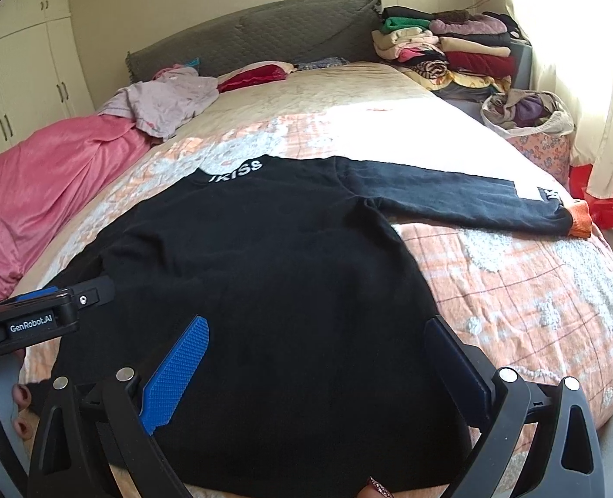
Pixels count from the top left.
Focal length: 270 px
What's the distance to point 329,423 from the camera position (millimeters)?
Estimated at 144 mm.
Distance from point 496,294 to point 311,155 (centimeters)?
I'd say 36.7 cm.
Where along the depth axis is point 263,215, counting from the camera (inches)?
It's roughly 12.4 in from the lens.
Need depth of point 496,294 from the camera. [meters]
It's 0.192 m away.
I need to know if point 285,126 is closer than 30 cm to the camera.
No.
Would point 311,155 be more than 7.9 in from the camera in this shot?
Yes.
